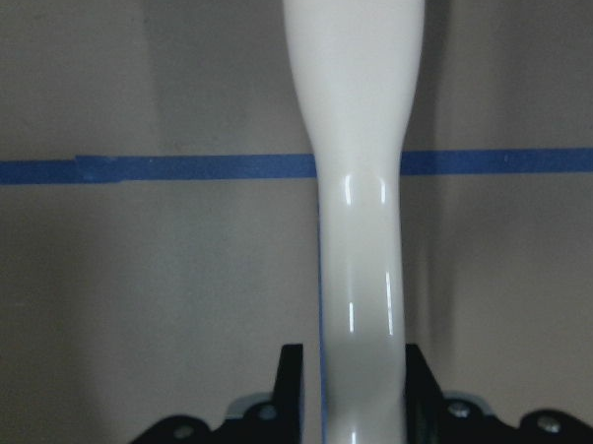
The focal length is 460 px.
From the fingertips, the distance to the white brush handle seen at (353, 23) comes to 11.4 cm.
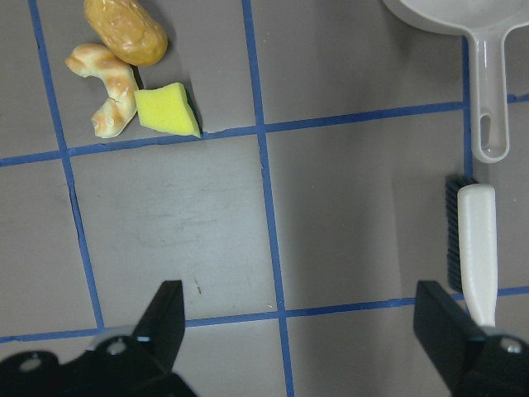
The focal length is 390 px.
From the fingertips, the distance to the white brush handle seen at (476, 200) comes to 32.9 cm.
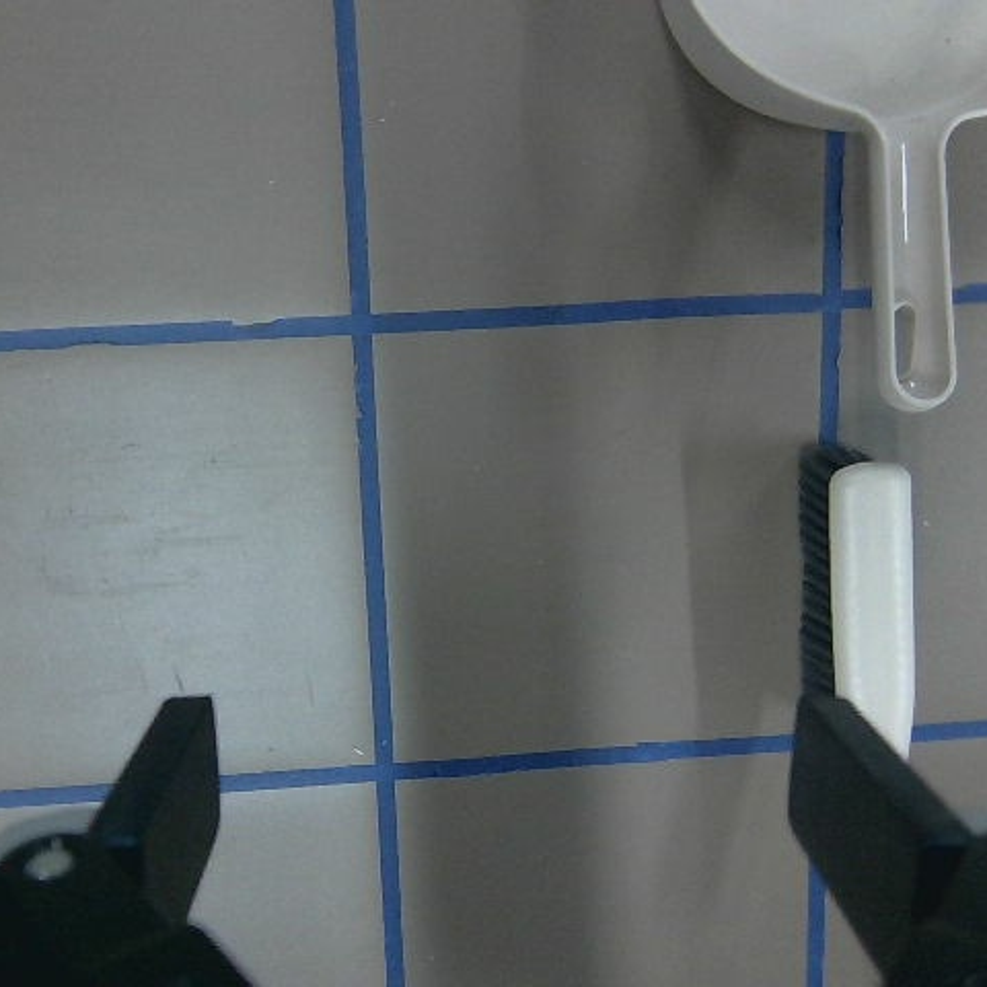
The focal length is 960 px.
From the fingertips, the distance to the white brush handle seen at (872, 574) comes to 35.1 cm.
